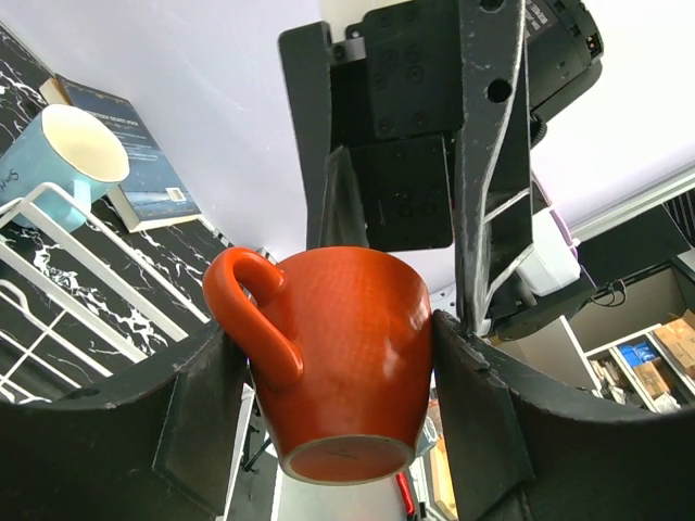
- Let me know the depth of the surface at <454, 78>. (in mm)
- approx. 158 mm
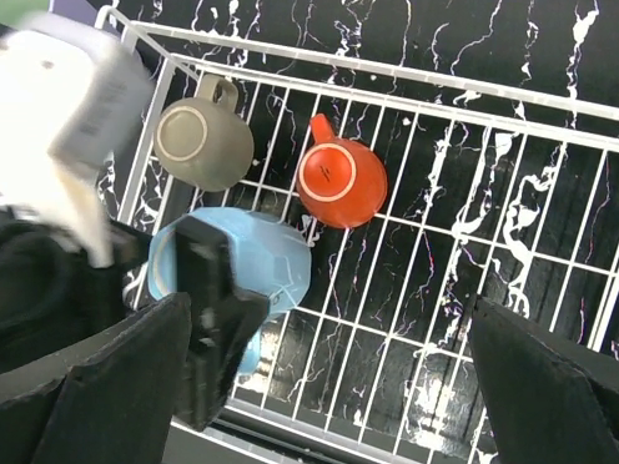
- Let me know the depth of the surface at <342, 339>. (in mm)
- approx. 409 mm
